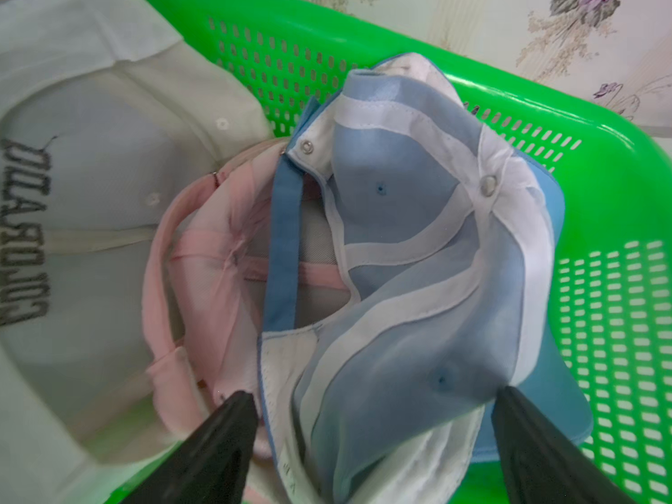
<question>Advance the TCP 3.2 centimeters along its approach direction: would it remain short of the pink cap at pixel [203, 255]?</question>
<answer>Yep.</answer>
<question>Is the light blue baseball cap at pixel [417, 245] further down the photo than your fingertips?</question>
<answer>Nope.</answer>
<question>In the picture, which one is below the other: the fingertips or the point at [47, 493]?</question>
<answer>The point at [47, 493].</answer>
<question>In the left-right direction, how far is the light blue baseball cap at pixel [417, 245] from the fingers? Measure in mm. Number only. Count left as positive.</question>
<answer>-21</answer>
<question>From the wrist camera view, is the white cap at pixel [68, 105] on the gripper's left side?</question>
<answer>Yep.</answer>
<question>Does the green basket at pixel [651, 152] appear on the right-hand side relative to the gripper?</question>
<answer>Yep.</answer>
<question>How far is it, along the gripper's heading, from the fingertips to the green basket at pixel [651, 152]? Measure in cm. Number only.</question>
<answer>12.8</answer>
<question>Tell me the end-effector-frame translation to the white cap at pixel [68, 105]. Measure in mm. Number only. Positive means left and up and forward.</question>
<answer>[140, 74, 84]</answer>
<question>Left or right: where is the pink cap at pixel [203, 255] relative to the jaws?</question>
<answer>left</answer>
